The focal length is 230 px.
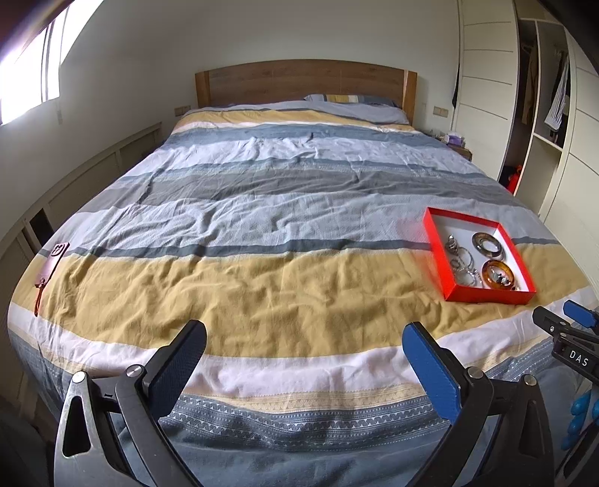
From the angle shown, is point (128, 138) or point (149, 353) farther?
point (128, 138)

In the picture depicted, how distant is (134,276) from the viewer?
0.32 metres

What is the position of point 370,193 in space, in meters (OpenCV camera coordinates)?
(0.157, -0.150, 0.529)

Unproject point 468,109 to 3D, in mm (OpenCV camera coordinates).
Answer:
(1459, -1295, 1357)

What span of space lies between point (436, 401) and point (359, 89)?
80.33 inches

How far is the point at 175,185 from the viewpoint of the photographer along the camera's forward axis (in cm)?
57.2

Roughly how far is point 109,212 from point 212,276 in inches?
18.11

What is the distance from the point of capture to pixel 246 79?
142.5 centimetres

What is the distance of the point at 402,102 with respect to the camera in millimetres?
1532

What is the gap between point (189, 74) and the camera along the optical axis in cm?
134.7

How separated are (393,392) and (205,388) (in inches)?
7.91

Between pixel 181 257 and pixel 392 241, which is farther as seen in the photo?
pixel 392 241

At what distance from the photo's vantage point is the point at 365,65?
4.439ft

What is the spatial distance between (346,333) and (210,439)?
189mm

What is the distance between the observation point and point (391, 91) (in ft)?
4.86

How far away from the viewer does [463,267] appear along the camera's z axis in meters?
0.34

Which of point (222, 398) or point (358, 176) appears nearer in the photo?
point (222, 398)
